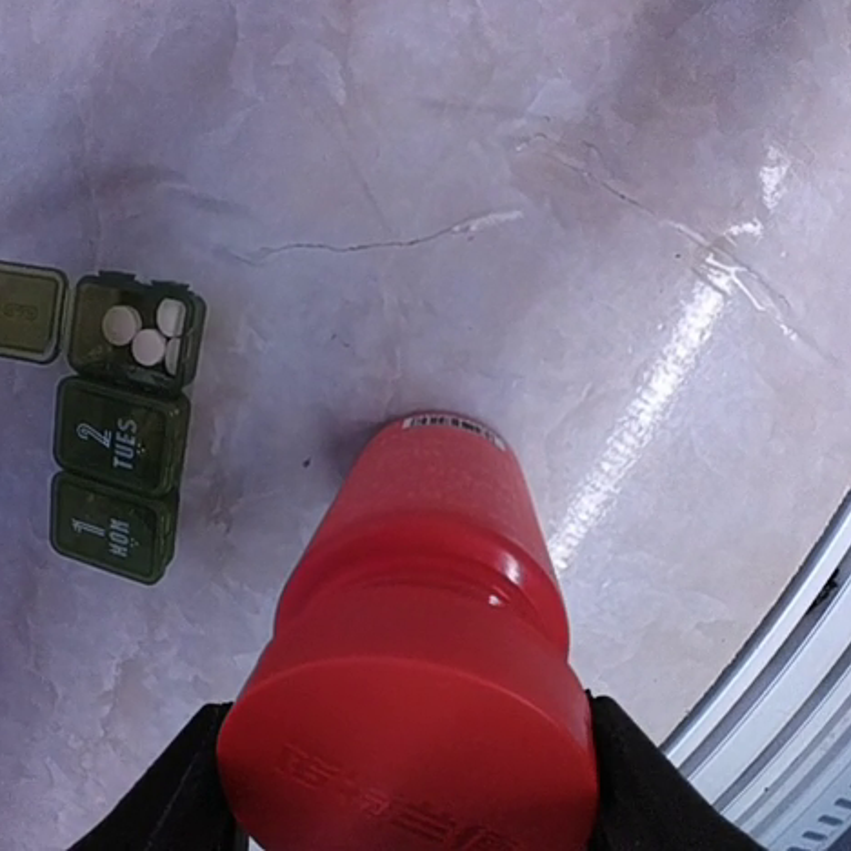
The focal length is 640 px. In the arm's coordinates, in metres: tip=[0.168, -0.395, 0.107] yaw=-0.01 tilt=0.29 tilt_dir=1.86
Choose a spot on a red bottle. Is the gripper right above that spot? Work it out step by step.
Red bottle: at (410, 715)
Spot straight below the gripper: (406, 733)
Offset right in the picture ≈ 0.003 m
Offset up in the picture ≈ 0.020 m
Picture right, in the arm's axes = (cos(yaw), sin(yaw)) = (cos(-0.01), sin(-0.01)) = (1.000, -0.010)
Picture up, in the arm's axes = (-sin(yaw), cos(yaw)) = (0.010, 1.000)
Move = offset right × picture right + offset up × picture up = 0.003 × (1.000, -0.010) + 0.020 × (0.010, 1.000) = (0.003, 0.020) m
Target = tip + move = (0.168, -0.395) + (0.003, 0.020) = (0.171, -0.375) m
Length of the move = √(0.003² + 0.020²) = 0.02022 m
Lined up (within 0.02 m)? 0.02022 ≥ 0.02, so no
